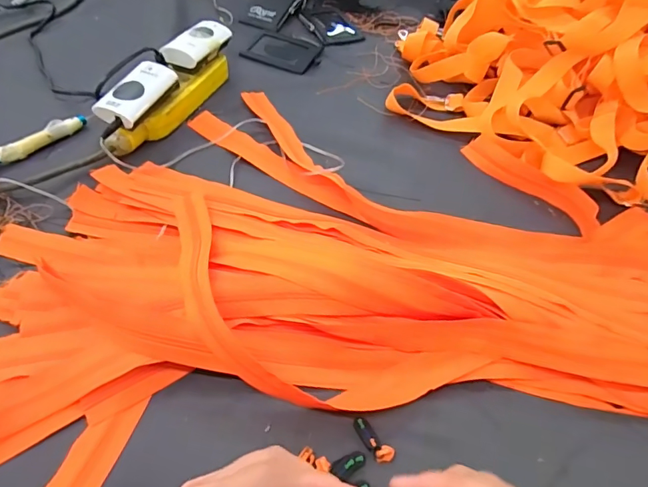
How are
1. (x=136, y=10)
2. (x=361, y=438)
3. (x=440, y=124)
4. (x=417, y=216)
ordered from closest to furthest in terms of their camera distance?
(x=361, y=438)
(x=417, y=216)
(x=440, y=124)
(x=136, y=10)

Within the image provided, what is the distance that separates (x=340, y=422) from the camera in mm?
341

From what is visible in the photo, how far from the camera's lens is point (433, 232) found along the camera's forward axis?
0.467m

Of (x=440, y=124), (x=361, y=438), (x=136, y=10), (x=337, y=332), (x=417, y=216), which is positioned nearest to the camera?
(x=361, y=438)

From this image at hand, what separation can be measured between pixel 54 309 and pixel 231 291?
154mm

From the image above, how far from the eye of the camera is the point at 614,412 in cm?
36.1

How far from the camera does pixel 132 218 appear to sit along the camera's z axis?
0.455 meters

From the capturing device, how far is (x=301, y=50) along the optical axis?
2.181 feet

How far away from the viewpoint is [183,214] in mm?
447

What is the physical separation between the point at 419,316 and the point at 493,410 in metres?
0.093

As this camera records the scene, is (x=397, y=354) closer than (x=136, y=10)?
Yes

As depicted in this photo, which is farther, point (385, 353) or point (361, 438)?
point (385, 353)

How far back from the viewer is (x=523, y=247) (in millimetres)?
447

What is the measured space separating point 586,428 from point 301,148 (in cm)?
39.5

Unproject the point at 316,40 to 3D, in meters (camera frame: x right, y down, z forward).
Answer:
(-0.012, -0.310, 0.682)

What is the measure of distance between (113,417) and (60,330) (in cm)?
8.8

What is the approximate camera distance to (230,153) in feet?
1.726

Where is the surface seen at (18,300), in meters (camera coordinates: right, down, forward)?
(-0.261, 0.049, 0.374)

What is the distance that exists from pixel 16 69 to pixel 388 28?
554 millimetres

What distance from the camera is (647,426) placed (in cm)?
35.6

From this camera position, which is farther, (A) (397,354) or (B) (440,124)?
(B) (440,124)

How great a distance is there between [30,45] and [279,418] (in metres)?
0.658

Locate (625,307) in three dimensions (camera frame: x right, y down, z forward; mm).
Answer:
(272, 58, 406)
